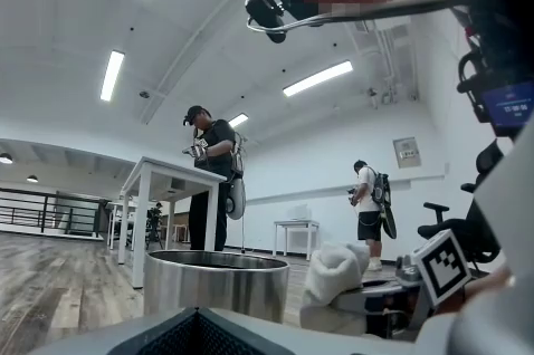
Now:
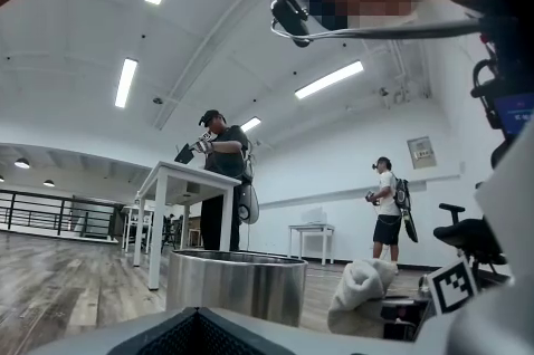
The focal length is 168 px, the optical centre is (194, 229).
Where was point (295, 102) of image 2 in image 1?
[283, 99]
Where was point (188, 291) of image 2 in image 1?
[164, 296]
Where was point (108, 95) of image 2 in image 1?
[94, 88]
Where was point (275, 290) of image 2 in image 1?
[256, 293]
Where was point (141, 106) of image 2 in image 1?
[127, 100]
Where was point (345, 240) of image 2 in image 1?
[330, 236]
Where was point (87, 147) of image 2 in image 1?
[71, 142]
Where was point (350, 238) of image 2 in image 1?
[334, 234]
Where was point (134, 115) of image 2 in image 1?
[120, 109]
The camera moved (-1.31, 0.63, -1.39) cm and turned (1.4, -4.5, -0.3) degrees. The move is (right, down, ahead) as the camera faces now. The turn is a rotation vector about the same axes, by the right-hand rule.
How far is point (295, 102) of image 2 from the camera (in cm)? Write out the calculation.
In image 1: (283, 99)
Lens distortion: too large to triangulate
Depth ≈ 278.0 cm
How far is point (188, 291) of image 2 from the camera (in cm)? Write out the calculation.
In image 1: (164, 296)
Lens distortion: small
With the camera's turn undone = (164, 296) rotated by (-1.4, 4.5, 0.3) degrees = (177, 300)
Disparity in x = 177 − 188 = -11 px
Pixels from centre = 177 − 194 = -17 px
Depth = (focal length × move right − pixels from centre × move ahead) / disparity = (168 × (-1.31) − (-17) × (-1.39)) / (-11) = (-220.08 − 23.63) / (-11) = -243.71 / (-11) = 22.2 cm
